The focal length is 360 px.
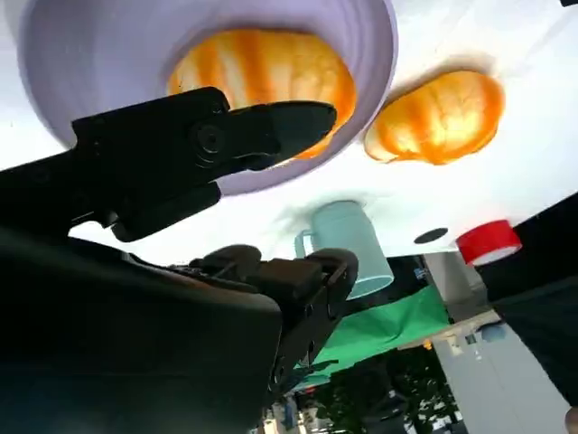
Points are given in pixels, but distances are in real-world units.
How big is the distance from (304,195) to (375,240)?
0.09 metres

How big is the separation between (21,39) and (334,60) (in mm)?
138

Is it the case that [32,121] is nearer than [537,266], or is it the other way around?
[32,121]

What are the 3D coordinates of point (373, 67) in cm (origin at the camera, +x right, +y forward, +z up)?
(5.0, 21.0, 9.2)

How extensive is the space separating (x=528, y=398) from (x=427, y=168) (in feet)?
6.88

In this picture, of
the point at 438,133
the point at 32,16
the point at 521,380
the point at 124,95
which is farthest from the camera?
the point at 521,380

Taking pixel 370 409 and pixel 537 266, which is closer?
pixel 537 266

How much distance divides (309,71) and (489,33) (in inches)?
5.43

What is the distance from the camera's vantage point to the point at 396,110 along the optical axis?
25.1 centimetres

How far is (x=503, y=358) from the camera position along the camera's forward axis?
76.39 inches

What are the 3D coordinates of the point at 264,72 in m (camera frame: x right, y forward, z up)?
(-0.012, 0.171, 0.072)

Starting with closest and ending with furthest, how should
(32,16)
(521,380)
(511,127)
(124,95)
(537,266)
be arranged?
(32,16) < (124,95) < (511,127) < (537,266) < (521,380)

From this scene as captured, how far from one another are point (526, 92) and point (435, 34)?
0.13m

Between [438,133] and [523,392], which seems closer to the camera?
[438,133]

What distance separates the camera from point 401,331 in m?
0.96

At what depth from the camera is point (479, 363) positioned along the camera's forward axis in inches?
82.42

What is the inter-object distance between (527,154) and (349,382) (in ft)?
6.38

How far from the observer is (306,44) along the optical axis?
0.586ft

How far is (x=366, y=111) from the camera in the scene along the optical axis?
0.766 ft

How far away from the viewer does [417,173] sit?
37.7 cm

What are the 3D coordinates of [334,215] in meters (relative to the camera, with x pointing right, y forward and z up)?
(0.049, 0.382, 0.005)

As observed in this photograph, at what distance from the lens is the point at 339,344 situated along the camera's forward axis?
88.3cm

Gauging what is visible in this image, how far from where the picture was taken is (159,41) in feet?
0.58
